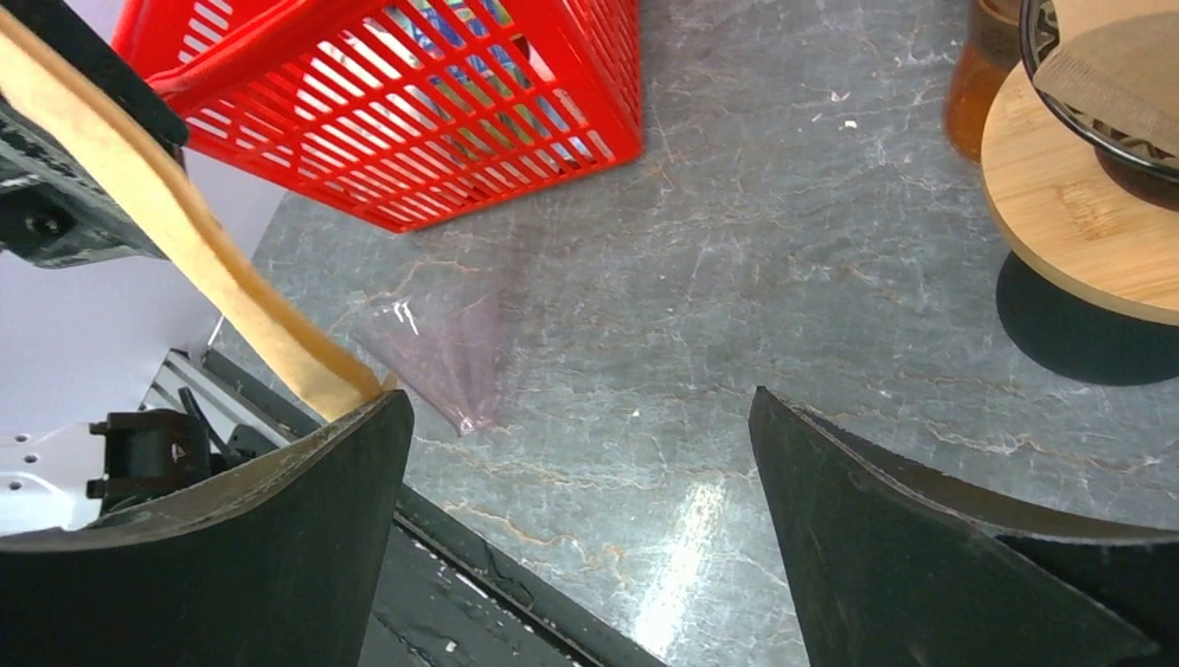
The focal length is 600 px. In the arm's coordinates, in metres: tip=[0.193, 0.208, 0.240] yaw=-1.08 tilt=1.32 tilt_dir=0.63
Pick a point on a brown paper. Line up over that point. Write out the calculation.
Brown paper: pixel (1107, 72)
Spot straight below the gripper: (783, 502)
Gap right in the picture: about 0.123 m
Gap up in the picture: about 0.058 m
Picture right, in the arm's axes = (cos(yaw), sin(yaw)) = (cos(-1.08), sin(-1.08)) = (0.471, -0.882)
Picture up, in the arm's axes = (-sin(yaw), cos(yaw)) = (0.882, 0.471)
Move = gap right * picture right + gap up * picture up = 0.123 * (0.471, -0.882) + 0.058 * (0.882, 0.471) = (0.109, -0.081) m
New position = tip + move = (0.193, 0.208) + (0.109, -0.081) = (0.302, 0.127) m
Distance to move = sqrt(0.109^2 + (-0.081)^2) = 0.136 m
Already lined up (within 0.02 m)? 0.136 >= 0.02, so no
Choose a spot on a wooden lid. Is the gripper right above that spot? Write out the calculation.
Wooden lid: pixel (1094, 236)
Spot straight below the gripper: (783, 502)
Gap right in the picture: about 0.132 m
Gap up in the picture: about 0.054 m
Picture right, in the arm's axes = (cos(yaw), sin(yaw)) = (cos(-1.08), sin(-1.08)) = (0.471, -0.882)
Picture up, in the arm's axes = (-sin(yaw), cos(yaw)) = (0.882, 0.471)
Move = gap right * picture right + gap up * picture up = 0.132 * (0.471, -0.882) + 0.054 * (0.882, 0.471) = (0.110, -0.091) m
New position = tip + move = (0.193, 0.208) + (0.110, -0.091) = (0.303, 0.117) m
Distance to move = sqrt(0.110^2 + (-0.091)^2) = 0.143 m
Lined up (within 0.02 m)? 0.143 >= 0.02, so no
